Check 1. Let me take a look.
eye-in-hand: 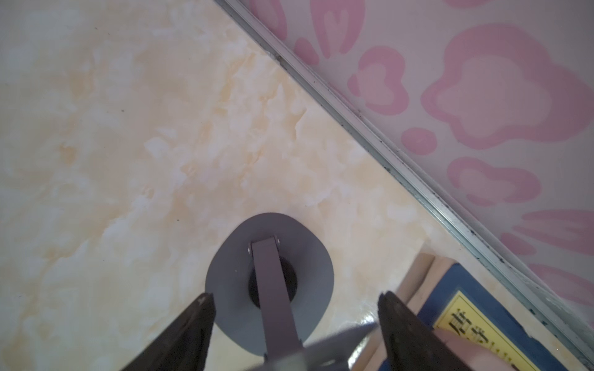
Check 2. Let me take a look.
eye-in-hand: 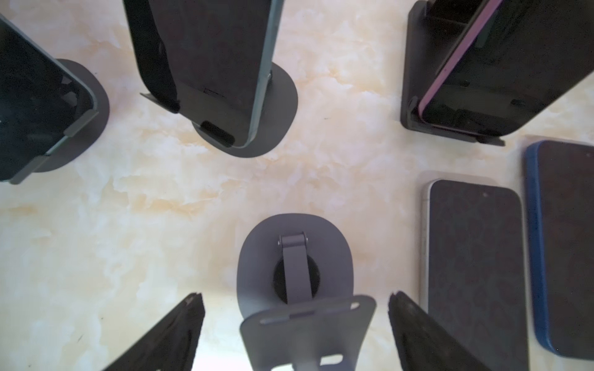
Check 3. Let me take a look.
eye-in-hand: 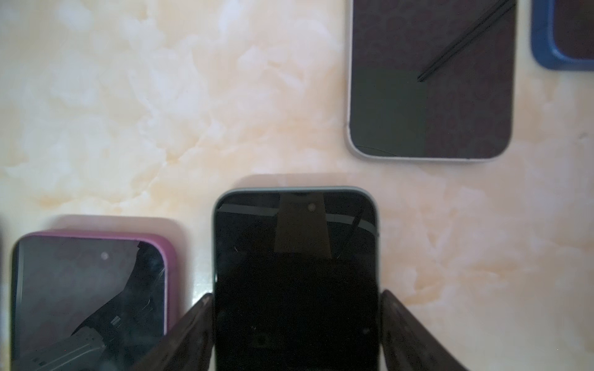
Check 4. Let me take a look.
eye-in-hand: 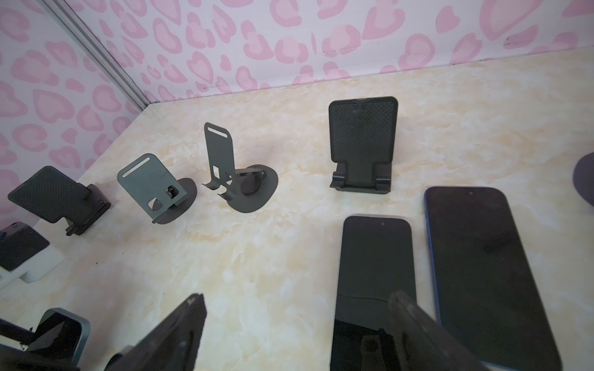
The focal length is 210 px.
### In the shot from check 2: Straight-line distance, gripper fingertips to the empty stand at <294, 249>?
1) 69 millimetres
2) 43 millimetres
2)

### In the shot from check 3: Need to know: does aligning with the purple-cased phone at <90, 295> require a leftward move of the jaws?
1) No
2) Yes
2)

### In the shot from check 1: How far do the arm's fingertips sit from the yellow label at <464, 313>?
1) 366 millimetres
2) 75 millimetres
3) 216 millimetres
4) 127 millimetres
4)

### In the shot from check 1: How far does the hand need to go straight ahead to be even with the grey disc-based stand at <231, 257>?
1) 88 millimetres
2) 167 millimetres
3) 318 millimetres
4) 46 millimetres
4)

